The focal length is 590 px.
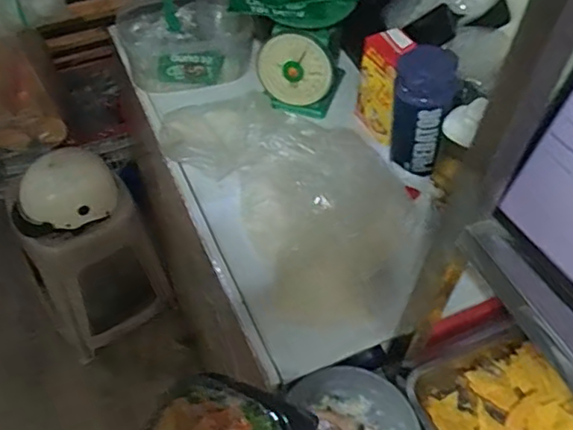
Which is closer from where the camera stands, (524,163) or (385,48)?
(524,163)

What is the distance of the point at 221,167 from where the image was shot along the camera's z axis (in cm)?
97.5

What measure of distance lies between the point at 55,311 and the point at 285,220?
111.8 cm

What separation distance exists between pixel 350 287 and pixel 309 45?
452mm

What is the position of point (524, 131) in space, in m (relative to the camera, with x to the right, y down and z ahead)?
(0.187, -0.066, 0.472)

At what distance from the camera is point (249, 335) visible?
822 millimetres

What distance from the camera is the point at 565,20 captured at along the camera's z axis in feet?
1.272

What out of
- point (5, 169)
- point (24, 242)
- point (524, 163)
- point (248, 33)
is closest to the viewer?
point (524, 163)

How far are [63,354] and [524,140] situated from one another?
4.842 feet

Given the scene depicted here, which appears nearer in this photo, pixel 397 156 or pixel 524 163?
pixel 524 163

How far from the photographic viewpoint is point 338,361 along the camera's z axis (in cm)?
79.4

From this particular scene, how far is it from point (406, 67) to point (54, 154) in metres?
0.898

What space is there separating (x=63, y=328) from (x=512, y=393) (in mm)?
1264

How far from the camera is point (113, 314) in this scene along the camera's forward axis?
171.7cm

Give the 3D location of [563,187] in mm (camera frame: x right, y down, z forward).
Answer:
(227, -23, 492)

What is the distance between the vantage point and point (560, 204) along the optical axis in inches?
19.65

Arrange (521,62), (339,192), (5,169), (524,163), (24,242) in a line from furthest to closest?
(5,169)
(24,242)
(339,192)
(524,163)
(521,62)

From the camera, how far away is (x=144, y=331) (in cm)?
186.9

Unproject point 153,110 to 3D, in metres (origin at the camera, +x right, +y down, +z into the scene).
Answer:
(-0.256, -0.200, 1.122)

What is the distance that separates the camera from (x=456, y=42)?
3.017ft

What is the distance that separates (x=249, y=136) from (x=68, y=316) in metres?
1.009

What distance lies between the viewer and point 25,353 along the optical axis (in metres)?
1.617

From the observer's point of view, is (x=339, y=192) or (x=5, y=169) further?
(x=5, y=169)
